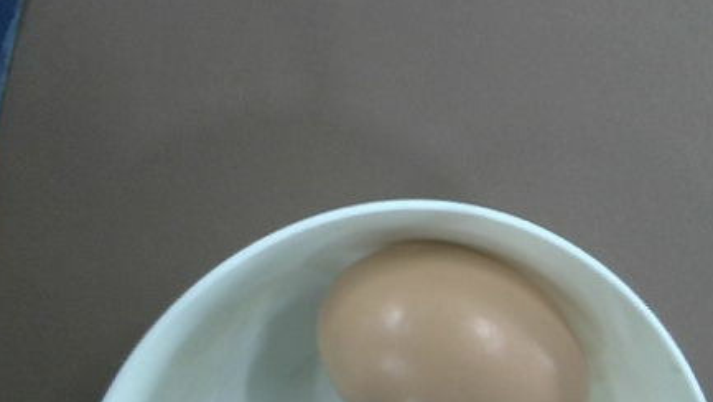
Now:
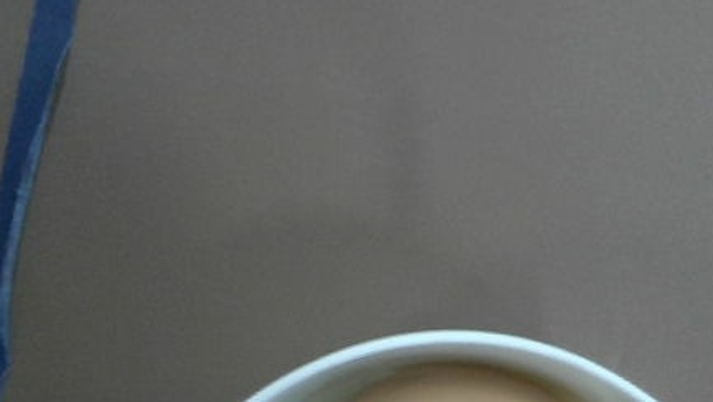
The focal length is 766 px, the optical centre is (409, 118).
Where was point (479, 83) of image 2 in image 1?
out of view
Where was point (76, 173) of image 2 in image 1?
[50, 68]
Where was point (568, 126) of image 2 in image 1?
[524, 33]
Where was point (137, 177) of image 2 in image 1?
[110, 73]
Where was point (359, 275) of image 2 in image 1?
[326, 170]
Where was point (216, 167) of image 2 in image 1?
[188, 65]
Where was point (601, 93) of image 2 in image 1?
[556, 3]
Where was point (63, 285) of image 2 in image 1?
[38, 175]
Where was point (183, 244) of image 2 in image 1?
[156, 138]
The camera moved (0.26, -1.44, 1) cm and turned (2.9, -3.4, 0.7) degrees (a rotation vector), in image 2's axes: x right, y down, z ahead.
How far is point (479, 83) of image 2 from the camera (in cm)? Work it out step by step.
Same point in image 1: out of view, so can't triangulate
Depth by eye ≈ 18.9 cm
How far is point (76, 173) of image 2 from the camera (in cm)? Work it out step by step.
Same point in image 1: (50, 68)
Lens distortion: small
With the camera's turn undone = (50, 68) rotated by (-2.9, 3.4, -0.7) degrees = (104, 112)
Parallax in y = 112 − 173 = -61 px
Pixels from centre = 112 − 118 = -6 px
Depth = (focal length × move down − pixels from centre × move ahead) / parallax = (766 × (-1.44) − (-6) × 1) / (-61) = (-1103.04 − (-6)) / (-61) = -1097.04 / (-61) = 18.0 cm
